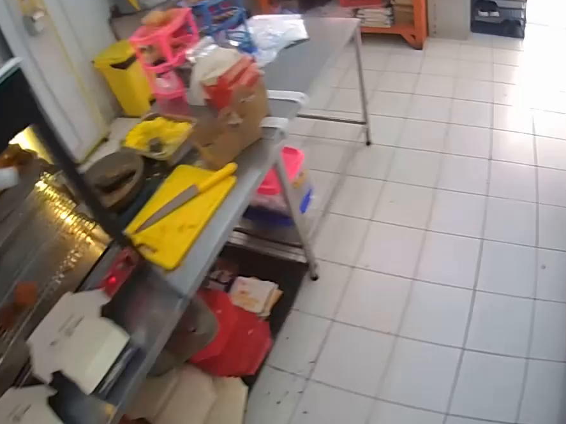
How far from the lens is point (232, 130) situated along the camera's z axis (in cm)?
118.7

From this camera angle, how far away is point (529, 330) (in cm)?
143.4

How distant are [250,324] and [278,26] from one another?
143.9cm

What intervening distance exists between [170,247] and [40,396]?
56.4 centimetres

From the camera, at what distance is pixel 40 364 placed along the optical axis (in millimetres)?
764

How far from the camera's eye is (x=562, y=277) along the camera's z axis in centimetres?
153.8

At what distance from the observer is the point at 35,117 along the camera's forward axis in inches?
109.34

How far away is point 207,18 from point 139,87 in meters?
1.712

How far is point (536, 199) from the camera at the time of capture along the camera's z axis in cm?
190.1

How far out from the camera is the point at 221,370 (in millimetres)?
1335

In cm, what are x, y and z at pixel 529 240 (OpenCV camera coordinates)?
(126.8, 18.7, 174.5)

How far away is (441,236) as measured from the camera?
1949 mm

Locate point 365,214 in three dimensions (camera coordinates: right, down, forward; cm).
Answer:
(44.4, 1.7, 209.9)

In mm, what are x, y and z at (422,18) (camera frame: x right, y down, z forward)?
(1201, -1651, 2924)

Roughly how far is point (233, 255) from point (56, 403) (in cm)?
115.5

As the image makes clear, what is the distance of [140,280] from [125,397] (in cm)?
33.6

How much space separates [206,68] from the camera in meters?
1.416
